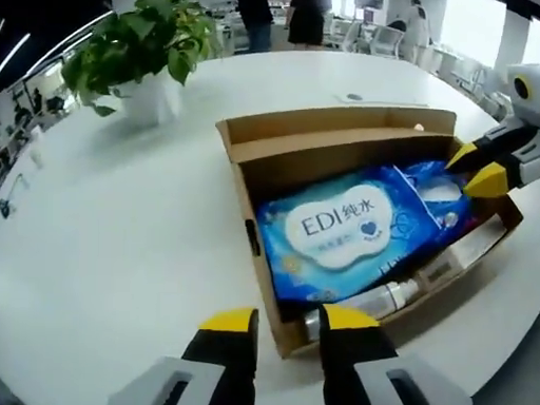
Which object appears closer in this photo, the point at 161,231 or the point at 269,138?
the point at 161,231

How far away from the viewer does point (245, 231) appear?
0.821ft

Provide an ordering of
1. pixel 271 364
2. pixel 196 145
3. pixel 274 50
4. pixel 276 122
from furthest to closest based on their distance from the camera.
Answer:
pixel 274 50, pixel 196 145, pixel 276 122, pixel 271 364

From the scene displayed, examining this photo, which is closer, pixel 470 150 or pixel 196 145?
pixel 470 150

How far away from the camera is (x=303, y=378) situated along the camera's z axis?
5.77 inches

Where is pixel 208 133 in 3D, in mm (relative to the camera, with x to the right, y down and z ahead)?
(-117, -129, 393)

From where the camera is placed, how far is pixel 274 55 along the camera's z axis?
0.794m

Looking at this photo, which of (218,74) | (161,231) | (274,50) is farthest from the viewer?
(274,50)

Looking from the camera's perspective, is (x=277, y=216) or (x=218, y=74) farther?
(x=218, y=74)

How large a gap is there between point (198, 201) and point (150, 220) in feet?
0.240

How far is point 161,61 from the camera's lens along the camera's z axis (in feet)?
1.105

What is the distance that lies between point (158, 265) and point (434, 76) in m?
1.276

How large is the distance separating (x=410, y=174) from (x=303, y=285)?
0.181 meters

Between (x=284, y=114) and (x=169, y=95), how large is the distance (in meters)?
0.291

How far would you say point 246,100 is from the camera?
1.567 feet

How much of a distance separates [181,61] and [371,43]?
318.2 centimetres

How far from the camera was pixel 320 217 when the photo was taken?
20.9 cm

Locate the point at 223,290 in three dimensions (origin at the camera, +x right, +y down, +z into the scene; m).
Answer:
(-0.048, 0.087, 0.206)

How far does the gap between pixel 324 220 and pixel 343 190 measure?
41 millimetres

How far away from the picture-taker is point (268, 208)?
0.731 feet

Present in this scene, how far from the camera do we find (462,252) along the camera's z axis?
0.460 ft

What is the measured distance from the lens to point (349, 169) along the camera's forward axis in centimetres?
22.6

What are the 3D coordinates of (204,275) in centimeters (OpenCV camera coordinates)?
(-7.0, 7.5, 21.7)
